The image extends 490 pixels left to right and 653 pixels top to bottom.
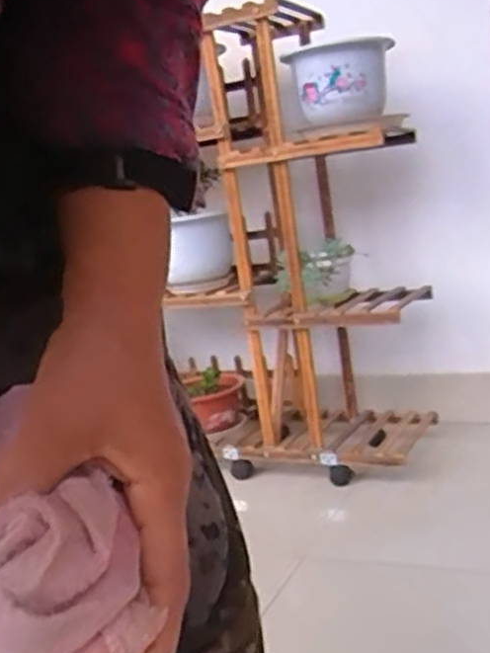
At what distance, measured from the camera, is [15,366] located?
0.392 metres

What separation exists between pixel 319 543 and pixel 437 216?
2.977 feet

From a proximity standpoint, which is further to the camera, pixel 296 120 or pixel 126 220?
pixel 296 120

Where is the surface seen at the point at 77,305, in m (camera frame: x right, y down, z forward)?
(-0.066, -0.008, 0.295)

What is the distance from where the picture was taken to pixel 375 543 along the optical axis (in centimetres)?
149.0

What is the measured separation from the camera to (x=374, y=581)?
142.7cm

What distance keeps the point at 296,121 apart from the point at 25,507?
1.456m

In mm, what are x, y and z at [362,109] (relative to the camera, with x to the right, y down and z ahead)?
(233, -430, 1400)

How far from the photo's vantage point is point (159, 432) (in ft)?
0.950

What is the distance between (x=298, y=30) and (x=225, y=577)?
1443 mm

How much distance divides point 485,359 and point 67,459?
1726 millimetres

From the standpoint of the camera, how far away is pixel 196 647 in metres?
0.395

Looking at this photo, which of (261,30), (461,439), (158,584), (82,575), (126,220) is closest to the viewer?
(82,575)

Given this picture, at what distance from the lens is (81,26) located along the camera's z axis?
0.316 m

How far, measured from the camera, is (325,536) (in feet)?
5.104

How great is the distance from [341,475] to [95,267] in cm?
134.9

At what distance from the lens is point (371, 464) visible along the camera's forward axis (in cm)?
159.9

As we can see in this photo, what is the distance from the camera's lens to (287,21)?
160.5 centimetres

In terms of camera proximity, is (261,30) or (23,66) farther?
(261,30)

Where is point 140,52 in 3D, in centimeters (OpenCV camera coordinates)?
(-4.5, -12.0, 31.9)

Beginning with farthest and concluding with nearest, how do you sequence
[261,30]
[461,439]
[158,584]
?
[461,439] → [261,30] → [158,584]

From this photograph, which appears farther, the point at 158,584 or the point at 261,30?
the point at 261,30

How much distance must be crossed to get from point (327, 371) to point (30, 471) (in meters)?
1.691
